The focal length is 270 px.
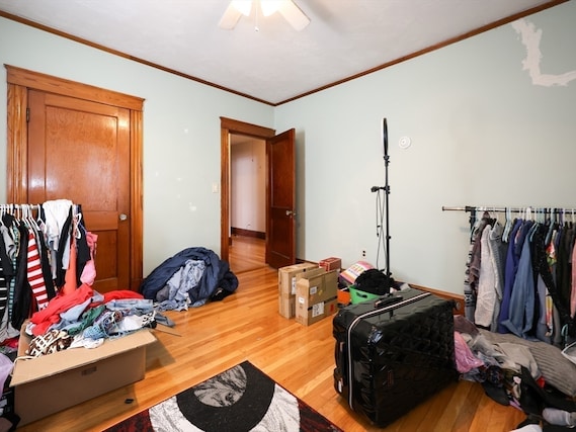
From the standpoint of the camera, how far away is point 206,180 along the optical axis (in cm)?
338

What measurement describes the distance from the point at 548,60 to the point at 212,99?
3279 mm

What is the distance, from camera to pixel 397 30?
2.36 meters

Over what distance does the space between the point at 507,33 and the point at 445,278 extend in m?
2.16

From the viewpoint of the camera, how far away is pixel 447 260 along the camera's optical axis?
8.48ft

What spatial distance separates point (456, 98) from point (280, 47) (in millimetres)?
1723

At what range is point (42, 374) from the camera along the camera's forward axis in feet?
4.08

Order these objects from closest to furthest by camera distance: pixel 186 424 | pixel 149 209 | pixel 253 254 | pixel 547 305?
pixel 186 424
pixel 547 305
pixel 149 209
pixel 253 254

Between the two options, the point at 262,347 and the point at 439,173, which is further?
the point at 439,173

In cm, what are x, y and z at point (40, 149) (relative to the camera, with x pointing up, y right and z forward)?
(60, -221, 235)

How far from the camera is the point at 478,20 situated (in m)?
2.24

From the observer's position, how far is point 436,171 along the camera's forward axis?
263 centimetres

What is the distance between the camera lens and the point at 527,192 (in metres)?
2.17

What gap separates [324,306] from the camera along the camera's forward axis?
2473 millimetres

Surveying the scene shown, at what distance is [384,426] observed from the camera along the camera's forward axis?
1.27 m

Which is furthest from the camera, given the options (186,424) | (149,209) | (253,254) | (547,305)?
(253,254)

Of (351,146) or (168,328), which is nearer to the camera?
(168,328)

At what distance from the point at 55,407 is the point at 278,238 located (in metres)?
2.95

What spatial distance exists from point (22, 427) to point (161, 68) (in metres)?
3.17

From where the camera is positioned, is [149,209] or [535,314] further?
[149,209]

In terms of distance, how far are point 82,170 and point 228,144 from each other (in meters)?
1.66

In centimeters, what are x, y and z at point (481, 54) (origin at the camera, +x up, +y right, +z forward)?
(142, 169, 235)

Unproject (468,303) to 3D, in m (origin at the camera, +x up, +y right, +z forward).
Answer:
(-0.74, 1.53, 2.29)
